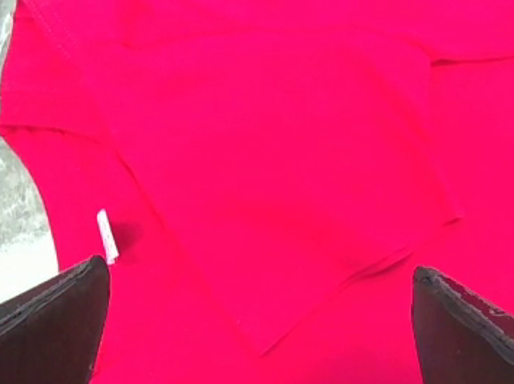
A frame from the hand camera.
The cloth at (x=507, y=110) is on the left or the right of the end effector?
right
